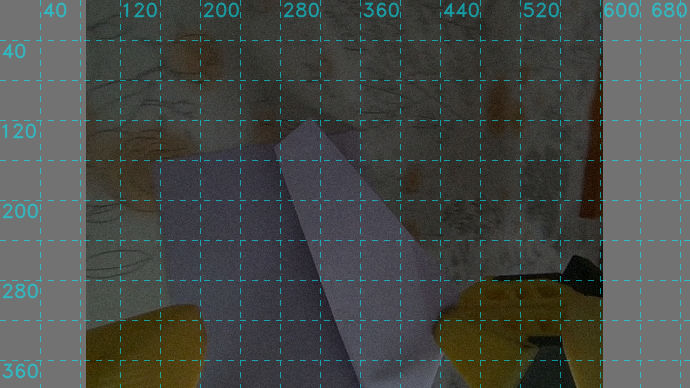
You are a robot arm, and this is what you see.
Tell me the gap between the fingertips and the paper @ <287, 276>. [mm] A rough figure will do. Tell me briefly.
Estimated at 96 mm.
